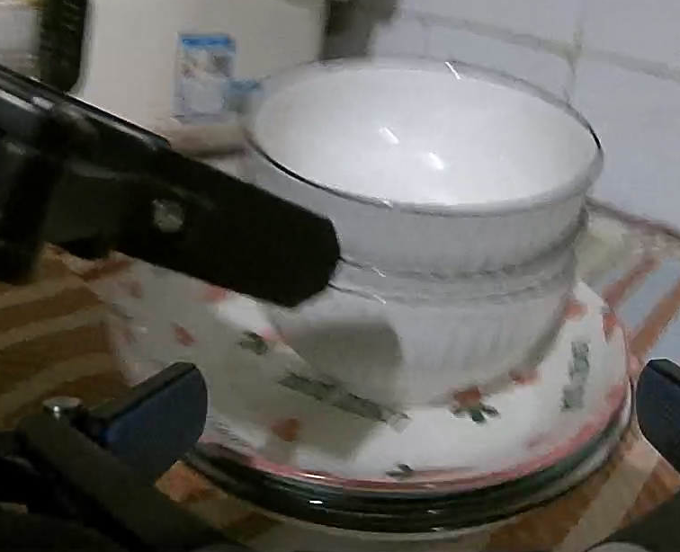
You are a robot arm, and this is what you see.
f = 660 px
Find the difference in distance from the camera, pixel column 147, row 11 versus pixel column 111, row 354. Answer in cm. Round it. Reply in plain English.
It's 16 cm farther away.

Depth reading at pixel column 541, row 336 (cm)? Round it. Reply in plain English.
It's roughly 23 cm from the lens.

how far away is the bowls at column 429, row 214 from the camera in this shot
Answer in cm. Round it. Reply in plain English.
It's roughly 17 cm from the lens.

